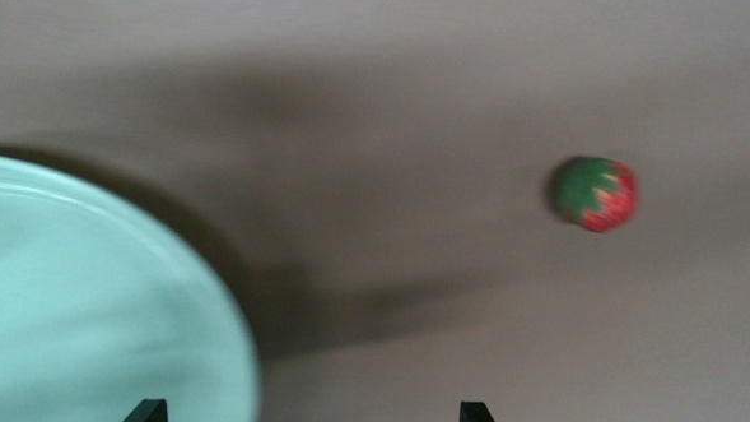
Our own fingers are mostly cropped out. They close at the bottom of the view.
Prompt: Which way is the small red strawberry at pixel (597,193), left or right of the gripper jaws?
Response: right

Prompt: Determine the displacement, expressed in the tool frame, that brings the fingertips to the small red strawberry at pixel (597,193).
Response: right 11.9 cm / up 7.1 cm / forward 5.5 cm

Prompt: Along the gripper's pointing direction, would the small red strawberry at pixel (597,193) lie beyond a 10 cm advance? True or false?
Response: false

